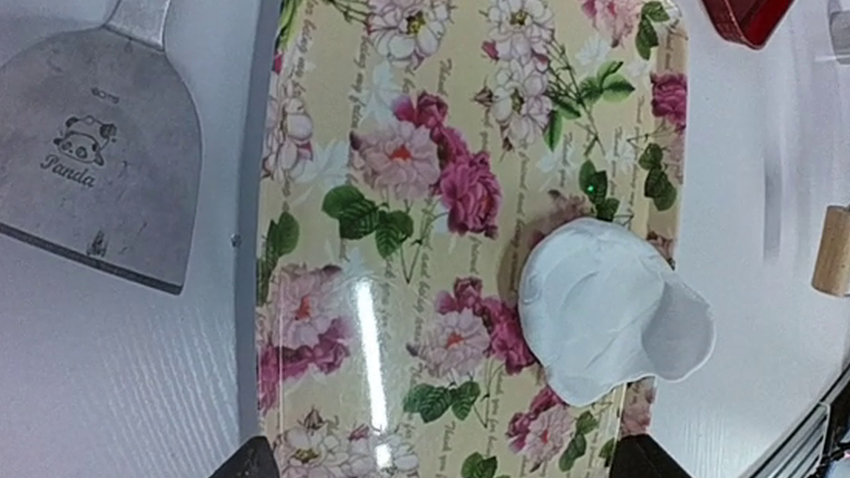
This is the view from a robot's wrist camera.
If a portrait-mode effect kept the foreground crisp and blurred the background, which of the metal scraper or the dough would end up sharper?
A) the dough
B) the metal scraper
B)
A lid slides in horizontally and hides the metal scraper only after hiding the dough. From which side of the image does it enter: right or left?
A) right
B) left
A)
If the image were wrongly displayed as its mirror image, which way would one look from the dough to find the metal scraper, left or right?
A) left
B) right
B)
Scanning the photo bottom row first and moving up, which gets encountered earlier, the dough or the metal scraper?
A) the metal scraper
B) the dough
B)
